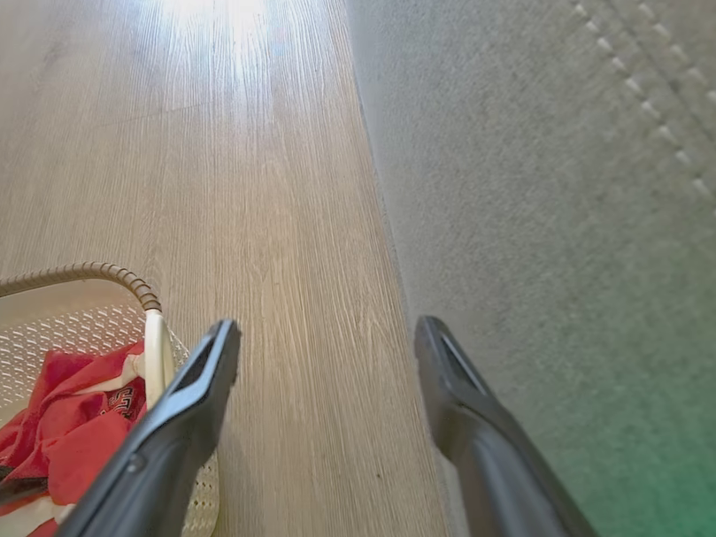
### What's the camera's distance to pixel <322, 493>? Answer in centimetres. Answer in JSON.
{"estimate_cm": 35.9}

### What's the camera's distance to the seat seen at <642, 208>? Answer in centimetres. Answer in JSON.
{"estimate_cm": 8.6}

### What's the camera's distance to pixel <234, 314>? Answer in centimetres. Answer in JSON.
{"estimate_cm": 43.7}

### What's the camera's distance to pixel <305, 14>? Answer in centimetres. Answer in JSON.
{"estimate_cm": 66.8}

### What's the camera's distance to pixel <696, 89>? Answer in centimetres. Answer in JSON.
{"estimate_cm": 8.0}

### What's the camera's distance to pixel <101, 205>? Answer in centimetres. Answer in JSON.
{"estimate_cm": 52.0}

